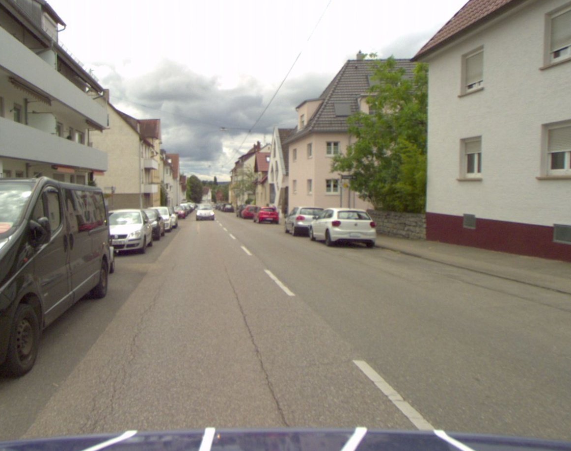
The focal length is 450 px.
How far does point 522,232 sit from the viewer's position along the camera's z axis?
13907mm

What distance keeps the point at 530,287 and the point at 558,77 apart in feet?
19.1

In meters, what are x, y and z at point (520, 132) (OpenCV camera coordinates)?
(6.38, -2.63, 13.75)

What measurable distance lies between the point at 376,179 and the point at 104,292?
16967 millimetres

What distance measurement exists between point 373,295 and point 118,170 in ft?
125

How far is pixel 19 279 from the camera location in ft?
12.5

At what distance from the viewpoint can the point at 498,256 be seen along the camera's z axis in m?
14.8

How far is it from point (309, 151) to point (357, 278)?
28222 mm

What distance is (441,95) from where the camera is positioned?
17841 millimetres

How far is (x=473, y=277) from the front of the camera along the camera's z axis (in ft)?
37.8

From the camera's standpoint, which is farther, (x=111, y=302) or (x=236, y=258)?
(x=236, y=258)

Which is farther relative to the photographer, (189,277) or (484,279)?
(484,279)

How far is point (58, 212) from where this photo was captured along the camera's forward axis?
5111mm

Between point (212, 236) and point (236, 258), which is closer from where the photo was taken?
point (236, 258)

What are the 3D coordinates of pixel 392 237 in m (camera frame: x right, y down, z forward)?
(4.77, 0.52, 22.47)

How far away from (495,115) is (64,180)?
19766mm

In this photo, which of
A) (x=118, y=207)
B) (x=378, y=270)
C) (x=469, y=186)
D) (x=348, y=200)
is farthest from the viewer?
(x=118, y=207)

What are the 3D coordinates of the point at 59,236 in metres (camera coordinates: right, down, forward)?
(-2.80, 0.14, 5.10)

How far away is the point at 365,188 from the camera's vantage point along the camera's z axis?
23543 millimetres

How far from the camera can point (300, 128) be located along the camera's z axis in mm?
40846

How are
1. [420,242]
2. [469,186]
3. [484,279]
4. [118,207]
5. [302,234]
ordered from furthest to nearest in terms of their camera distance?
[118,207] > [302,234] > [420,242] > [469,186] > [484,279]

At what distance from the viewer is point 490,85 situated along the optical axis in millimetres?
14971

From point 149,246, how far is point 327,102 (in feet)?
79.4
